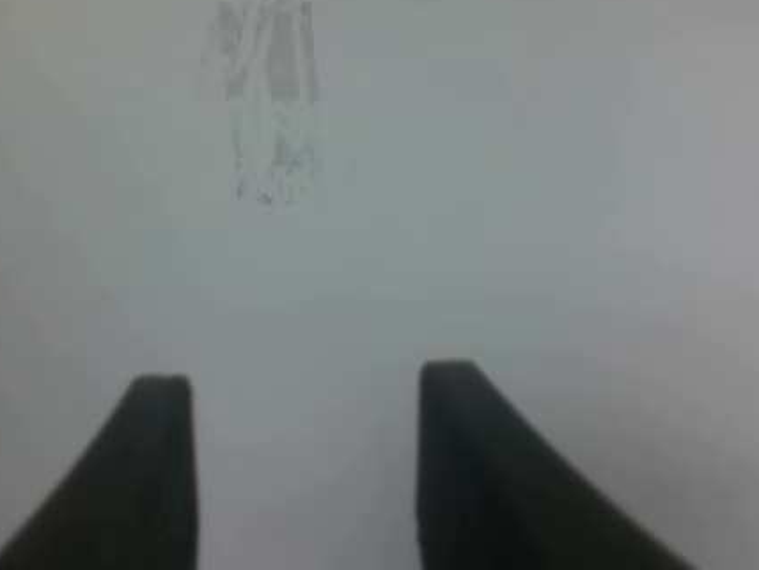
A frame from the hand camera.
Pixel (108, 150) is zero millimetres above the work surface.
